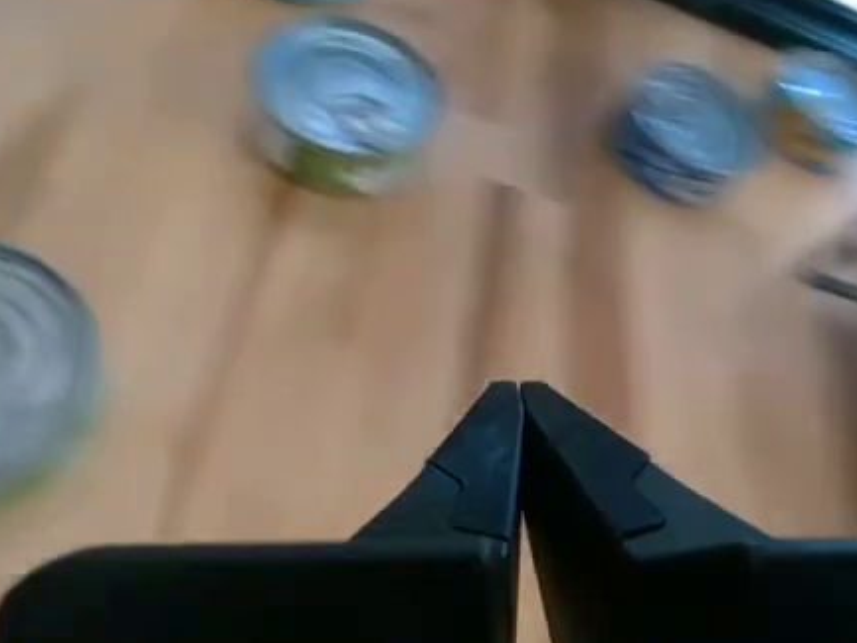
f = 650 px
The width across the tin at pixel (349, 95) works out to 80 mm.
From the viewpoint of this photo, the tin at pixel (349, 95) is 283 mm away.
